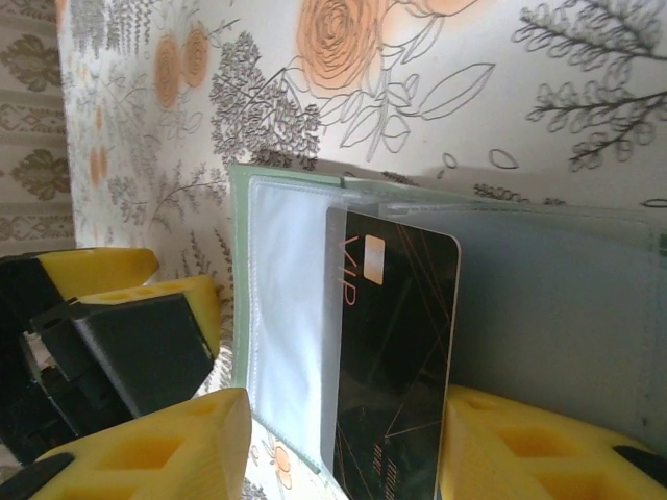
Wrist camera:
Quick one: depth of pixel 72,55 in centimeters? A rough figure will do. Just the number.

42

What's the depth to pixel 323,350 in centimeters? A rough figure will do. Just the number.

13

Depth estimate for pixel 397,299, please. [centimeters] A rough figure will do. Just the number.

9

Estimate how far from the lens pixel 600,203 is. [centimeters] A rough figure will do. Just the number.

7

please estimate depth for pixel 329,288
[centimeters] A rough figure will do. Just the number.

13

